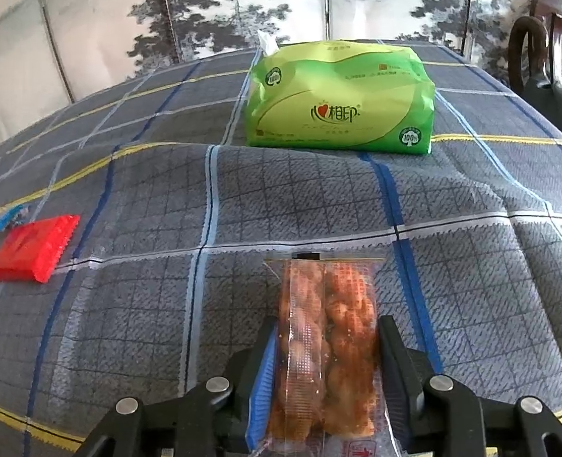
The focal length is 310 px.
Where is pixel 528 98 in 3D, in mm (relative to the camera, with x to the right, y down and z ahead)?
(809, -464, 738)

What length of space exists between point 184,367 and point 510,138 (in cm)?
31.1

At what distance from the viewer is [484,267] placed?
0.452 ft

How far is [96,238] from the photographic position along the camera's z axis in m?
0.196

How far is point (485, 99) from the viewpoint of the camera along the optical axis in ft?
0.940

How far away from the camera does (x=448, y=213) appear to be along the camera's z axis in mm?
161

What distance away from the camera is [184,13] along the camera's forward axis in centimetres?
77.3

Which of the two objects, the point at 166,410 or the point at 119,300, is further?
the point at 119,300

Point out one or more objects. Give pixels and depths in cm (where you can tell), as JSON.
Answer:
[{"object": "small blue-wrapped candy", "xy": [12, 217]}, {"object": "red packet", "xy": [35, 249]}, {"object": "green tissue pack", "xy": [340, 103], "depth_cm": 19.9}]

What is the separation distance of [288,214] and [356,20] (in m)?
0.989

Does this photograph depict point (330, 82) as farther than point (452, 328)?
Yes

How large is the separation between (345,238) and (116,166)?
0.684 ft

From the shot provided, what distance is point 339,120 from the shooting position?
0.667 feet

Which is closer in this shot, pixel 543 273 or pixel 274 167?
pixel 543 273

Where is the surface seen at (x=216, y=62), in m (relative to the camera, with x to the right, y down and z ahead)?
(-0.114, -0.273, 0.459)

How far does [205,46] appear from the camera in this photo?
865 mm

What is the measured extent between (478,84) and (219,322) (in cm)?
41.1

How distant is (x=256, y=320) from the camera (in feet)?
0.456
